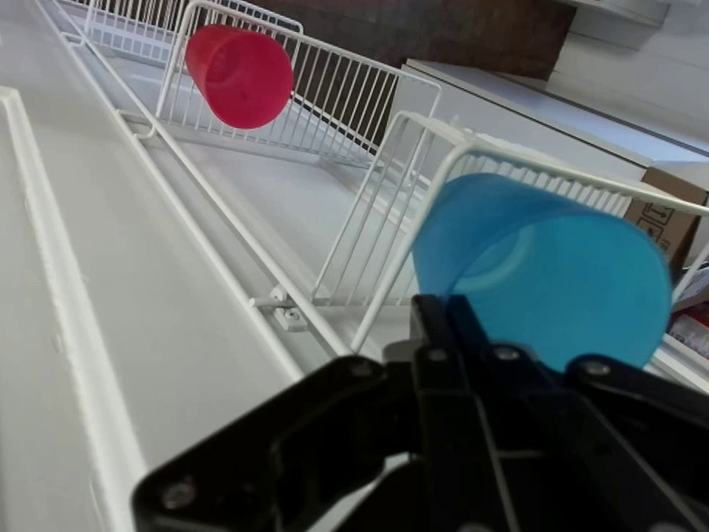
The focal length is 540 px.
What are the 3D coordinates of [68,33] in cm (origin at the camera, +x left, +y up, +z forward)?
(37.8, 30.7, 70.9)

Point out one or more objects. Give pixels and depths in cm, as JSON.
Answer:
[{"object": "cup", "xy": [569, 280], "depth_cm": 19.9}]

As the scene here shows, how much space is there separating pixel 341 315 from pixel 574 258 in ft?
0.45

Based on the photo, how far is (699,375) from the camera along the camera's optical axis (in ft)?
1.31

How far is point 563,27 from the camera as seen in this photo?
72.96 inches

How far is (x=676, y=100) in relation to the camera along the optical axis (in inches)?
63.91

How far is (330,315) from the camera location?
29.8 centimetres

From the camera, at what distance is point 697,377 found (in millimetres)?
400

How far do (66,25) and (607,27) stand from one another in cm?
163.8

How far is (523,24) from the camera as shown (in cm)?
174.1

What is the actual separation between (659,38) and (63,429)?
1.94 meters

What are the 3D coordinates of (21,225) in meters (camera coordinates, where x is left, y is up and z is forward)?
(0.173, 0.021, 0.278)

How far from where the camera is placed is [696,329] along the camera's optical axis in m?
1.28

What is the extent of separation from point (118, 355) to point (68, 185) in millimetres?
163

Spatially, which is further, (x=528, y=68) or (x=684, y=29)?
(x=528, y=68)

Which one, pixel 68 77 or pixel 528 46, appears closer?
pixel 68 77

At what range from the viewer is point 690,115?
5.230ft

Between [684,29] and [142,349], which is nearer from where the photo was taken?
[142,349]
